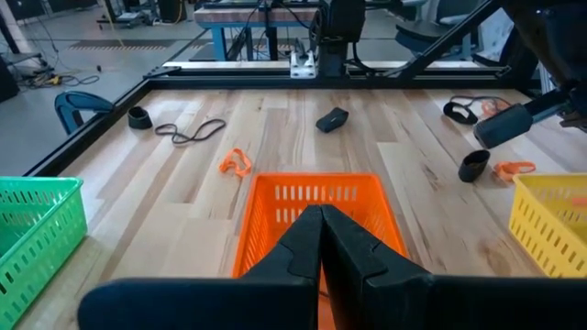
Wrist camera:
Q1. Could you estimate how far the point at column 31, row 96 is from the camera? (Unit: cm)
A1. Depth: 285.5 cm.

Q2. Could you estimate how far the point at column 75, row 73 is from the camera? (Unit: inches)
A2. The point at column 75, row 73 sits about 128.6 in away.

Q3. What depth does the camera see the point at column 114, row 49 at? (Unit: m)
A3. 3.995 m or so.

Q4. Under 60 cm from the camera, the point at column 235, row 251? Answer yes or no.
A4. Yes.

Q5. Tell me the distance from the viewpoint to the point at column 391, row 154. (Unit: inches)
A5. Approximately 15.6 in.

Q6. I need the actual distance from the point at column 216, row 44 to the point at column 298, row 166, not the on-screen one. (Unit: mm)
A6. Looks like 1403 mm.

